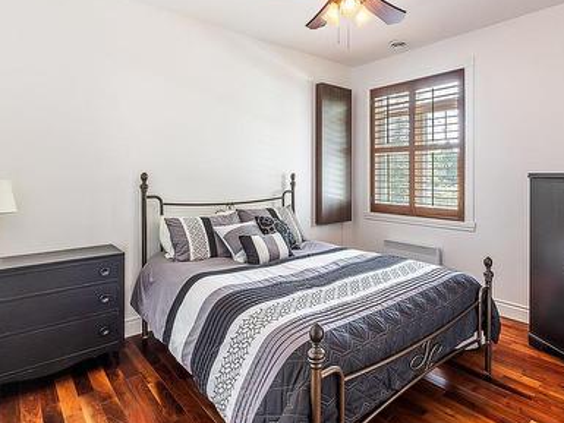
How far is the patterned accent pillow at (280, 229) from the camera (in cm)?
312.3
